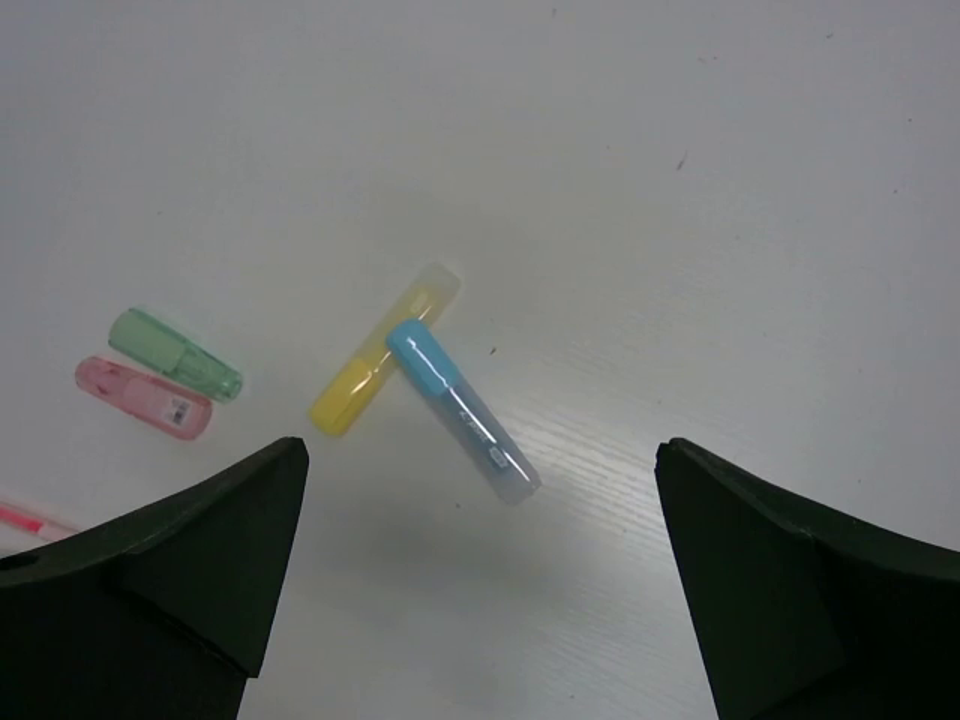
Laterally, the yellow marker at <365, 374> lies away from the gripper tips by 2.6 in left.
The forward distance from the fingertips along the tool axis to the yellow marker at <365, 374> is 5.4 in.
